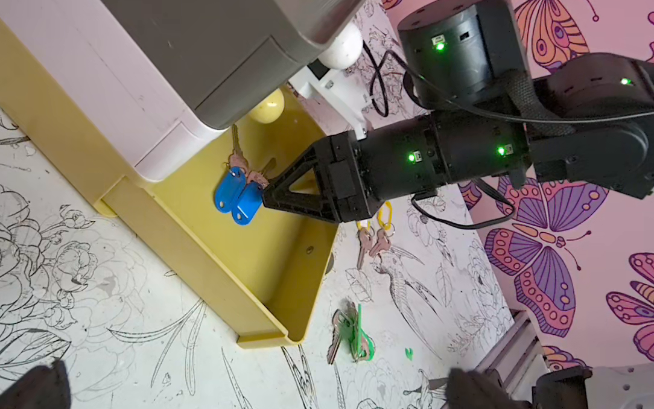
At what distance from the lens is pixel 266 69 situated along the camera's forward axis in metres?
0.161

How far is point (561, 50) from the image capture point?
0.698 metres

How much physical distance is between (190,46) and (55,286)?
18.2 cm

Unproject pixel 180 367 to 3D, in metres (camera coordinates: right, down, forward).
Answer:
(-0.109, 0.110, 0.294)

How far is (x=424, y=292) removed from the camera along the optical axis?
57.4 centimetres

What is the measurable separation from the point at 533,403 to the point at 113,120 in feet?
1.675

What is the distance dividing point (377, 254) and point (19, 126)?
40.1 centimetres

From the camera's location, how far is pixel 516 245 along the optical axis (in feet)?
2.579

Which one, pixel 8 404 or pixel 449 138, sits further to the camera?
pixel 449 138

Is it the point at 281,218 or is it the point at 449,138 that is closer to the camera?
the point at 449,138

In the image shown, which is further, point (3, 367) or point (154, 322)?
point (154, 322)

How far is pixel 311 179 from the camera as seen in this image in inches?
13.42

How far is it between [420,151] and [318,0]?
150 mm

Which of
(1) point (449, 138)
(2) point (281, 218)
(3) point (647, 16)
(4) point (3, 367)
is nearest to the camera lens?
(4) point (3, 367)

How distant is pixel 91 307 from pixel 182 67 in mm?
175

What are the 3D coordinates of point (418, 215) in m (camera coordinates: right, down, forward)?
(0.126, 0.011, 0.629)

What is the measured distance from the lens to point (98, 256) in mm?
269

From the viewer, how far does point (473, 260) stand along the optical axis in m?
0.717

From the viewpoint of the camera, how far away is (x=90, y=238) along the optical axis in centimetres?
26.8

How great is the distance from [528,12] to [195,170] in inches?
25.11

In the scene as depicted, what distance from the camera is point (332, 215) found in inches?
12.80

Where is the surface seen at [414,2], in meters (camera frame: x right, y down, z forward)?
(0.168, -0.380, 0.812)

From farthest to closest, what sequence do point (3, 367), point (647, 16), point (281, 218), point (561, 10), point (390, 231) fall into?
point (561, 10)
point (647, 16)
point (390, 231)
point (281, 218)
point (3, 367)
